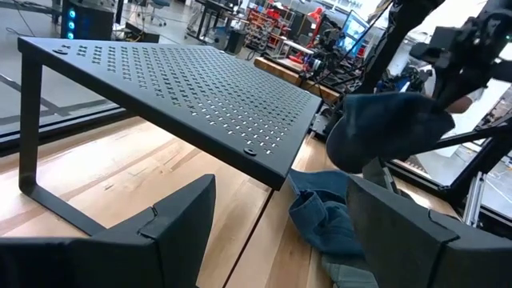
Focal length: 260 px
Relative to the jaws and in their own frame, the black perforated stand seen at (185,89) is 74 mm to the left, 25 mm up and 135 mm forward.
